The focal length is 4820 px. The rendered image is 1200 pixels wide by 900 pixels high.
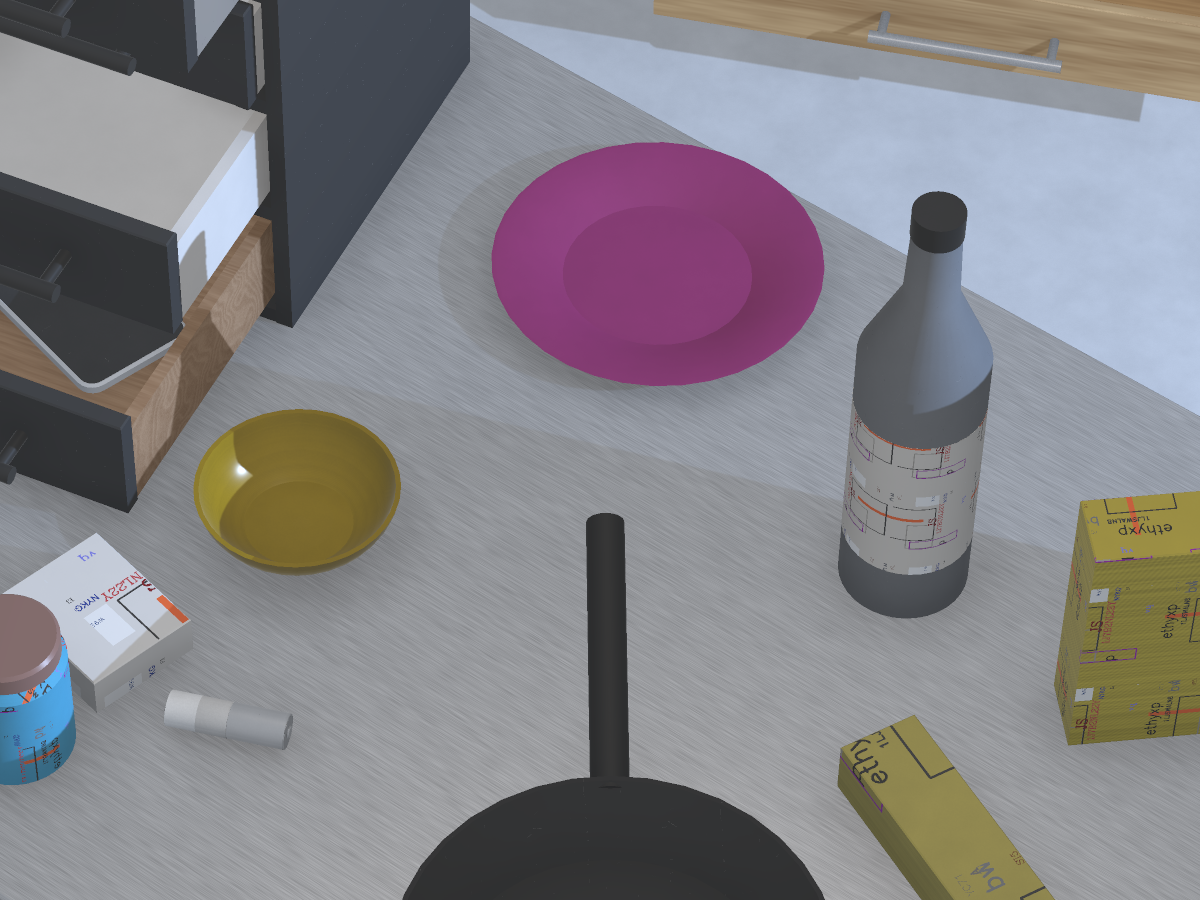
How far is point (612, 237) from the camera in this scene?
297.5 centimetres

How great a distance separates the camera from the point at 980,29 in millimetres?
4150

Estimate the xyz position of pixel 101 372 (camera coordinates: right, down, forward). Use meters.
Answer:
(-0.297, -0.046, 2.871)

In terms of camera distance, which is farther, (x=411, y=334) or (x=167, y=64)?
(x=411, y=334)

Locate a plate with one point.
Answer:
(657, 264)

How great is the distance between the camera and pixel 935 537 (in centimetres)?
273.5

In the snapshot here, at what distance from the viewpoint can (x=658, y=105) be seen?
4322mm

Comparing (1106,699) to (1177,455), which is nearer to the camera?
(1106,699)

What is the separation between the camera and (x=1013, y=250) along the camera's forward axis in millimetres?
4214

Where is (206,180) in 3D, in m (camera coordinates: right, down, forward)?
(-0.227, -0.155, 2.781)

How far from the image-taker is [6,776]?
2685 millimetres

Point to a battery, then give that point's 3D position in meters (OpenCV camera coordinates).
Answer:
(228, 719), at (-0.208, 0.151, 2.707)

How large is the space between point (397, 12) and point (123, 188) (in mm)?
202

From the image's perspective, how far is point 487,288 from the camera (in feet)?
9.680

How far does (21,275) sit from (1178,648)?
0.688 m

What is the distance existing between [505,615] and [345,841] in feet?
0.603

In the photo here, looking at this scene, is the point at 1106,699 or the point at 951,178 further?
the point at 951,178

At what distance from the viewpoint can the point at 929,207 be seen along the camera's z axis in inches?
101.81

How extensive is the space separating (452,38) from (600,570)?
18.14 inches
